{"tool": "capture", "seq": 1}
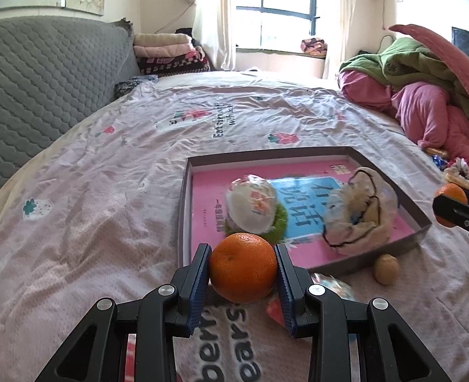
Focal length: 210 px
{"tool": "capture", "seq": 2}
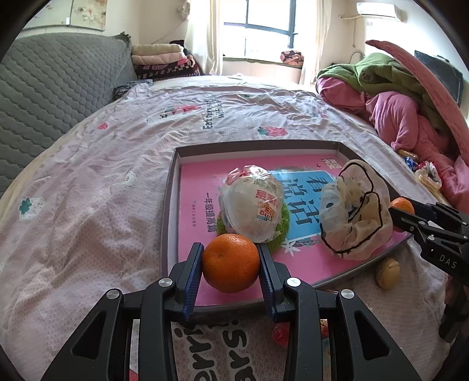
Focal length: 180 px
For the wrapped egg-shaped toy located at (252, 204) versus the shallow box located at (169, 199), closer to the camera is the wrapped egg-shaped toy.
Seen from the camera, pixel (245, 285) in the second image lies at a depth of 9.6 cm.
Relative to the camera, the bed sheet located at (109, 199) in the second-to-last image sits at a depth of 27.5 cm.
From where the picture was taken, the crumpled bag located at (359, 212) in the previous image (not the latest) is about 20.6 cm away.
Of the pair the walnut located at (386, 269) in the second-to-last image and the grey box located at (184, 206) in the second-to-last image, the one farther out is the grey box.
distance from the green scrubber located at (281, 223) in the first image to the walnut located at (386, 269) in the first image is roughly 12.4 cm
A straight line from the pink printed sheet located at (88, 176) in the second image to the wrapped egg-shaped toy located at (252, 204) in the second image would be 26.9 cm long.
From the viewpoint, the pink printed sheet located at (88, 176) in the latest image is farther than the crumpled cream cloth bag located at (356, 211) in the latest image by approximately 7.1 cm.
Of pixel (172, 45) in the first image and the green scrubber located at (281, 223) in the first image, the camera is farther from pixel (172, 45) in the first image.
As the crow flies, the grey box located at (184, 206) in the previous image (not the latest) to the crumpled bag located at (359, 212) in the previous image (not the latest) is 20.5 cm.
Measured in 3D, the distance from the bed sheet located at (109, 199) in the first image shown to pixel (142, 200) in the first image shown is 5.6 cm.
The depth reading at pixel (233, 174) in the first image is 33.9 cm.
